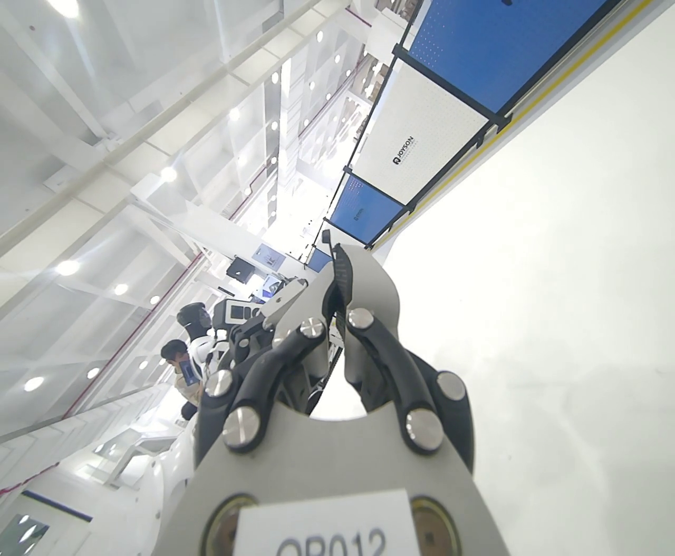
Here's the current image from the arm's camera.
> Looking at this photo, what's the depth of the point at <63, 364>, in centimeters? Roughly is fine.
585cm
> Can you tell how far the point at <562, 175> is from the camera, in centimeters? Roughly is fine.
25cm
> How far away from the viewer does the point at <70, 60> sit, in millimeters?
4262mm
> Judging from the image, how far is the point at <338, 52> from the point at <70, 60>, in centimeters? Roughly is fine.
707cm
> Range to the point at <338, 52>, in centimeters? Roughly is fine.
798cm
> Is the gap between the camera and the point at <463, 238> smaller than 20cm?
no
